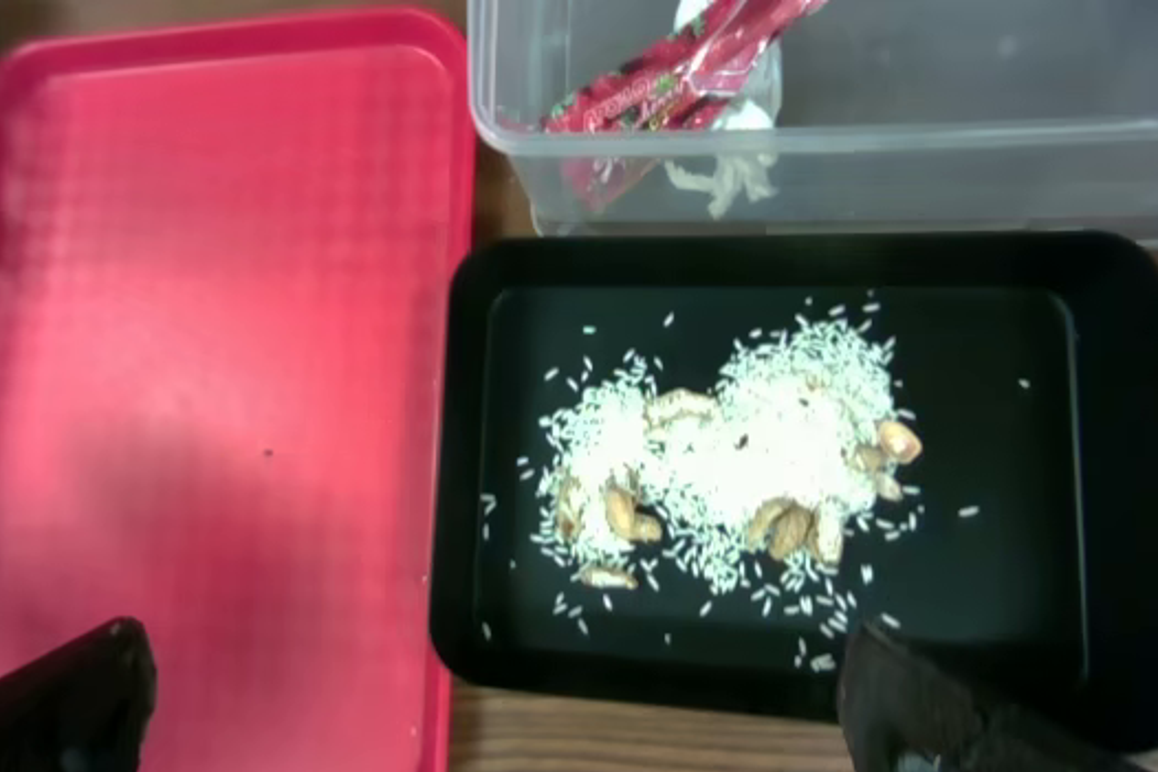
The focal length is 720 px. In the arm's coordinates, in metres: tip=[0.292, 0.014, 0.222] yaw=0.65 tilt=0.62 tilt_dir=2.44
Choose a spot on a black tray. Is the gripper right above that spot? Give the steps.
Black tray: at (1033, 592)
Where the gripper would land: (579, 562)
Error right in the image ≈ 0.183 m
Error up in the image ≈ -0.009 m
Image right, in the arm's axes = (cos(yaw), sin(yaw)) = (cos(0.65), sin(0.65)) = (0.796, 0.605)
Image up, in the arm's axes = (-sin(yaw), cos(yaw)) = (-0.605, 0.796)
Move = error right × image right + error up × image up = 0.183 × (0.796, 0.605) + (-0.009) × (-0.605, 0.796) = (0.151, 0.104) m
Goal = tip + move = (0.292, 0.014) + (0.151, 0.104) = (0.443, 0.118) m
Length of the move = √(0.151² + 0.104²) = 0.183 m
Lined up (within 0.02 m)? 0.183 ≥ 0.02, so no
